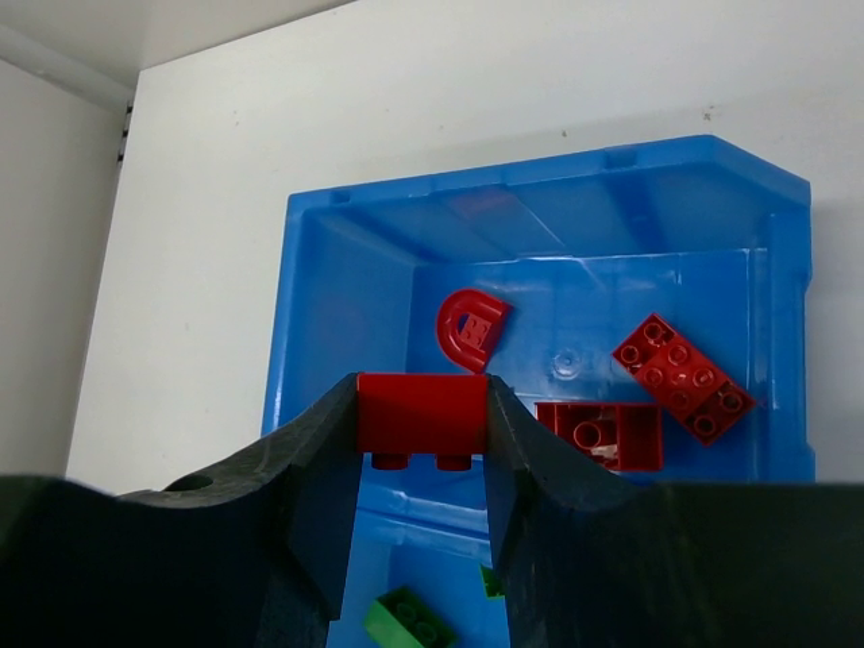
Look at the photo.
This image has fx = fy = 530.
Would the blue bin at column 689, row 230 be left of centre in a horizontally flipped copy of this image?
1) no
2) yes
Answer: 2) yes
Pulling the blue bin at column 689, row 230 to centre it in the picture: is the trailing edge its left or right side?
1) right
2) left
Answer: 1) right
